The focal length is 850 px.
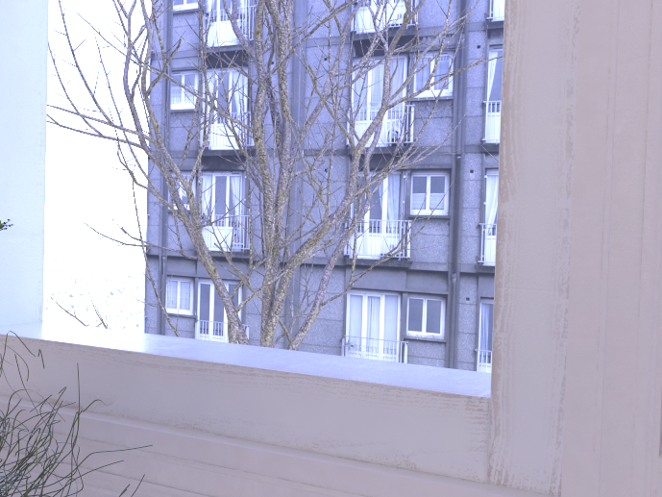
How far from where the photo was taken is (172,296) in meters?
5.64

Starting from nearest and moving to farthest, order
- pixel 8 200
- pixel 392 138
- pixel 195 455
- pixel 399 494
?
1. pixel 399 494
2. pixel 195 455
3. pixel 8 200
4. pixel 392 138

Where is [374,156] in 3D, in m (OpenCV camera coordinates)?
(0.25, -0.53, 4.88)

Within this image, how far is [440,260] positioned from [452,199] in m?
0.34

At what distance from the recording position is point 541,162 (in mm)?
1040

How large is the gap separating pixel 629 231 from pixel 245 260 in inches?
176

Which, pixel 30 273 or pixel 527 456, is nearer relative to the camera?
pixel 527 456

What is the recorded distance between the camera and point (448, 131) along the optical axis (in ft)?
15.2

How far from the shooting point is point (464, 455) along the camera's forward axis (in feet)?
3.59

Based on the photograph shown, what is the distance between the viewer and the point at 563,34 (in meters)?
1.03

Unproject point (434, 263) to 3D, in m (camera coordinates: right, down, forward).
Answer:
(0.57, 0.09, 4.69)

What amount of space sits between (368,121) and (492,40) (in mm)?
834

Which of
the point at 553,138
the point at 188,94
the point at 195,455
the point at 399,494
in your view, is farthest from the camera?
the point at 188,94

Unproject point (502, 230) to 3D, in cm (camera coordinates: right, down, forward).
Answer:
(22, -2, 107)

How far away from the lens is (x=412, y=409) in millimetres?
1131

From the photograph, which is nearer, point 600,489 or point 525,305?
point 600,489

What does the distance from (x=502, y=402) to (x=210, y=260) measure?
6.97ft

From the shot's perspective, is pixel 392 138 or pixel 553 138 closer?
pixel 553 138

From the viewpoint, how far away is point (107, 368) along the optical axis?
1411 mm

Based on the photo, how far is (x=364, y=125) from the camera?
193 inches

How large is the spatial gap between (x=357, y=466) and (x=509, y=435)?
212mm

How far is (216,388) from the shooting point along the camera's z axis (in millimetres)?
1296

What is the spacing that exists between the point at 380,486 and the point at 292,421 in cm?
18
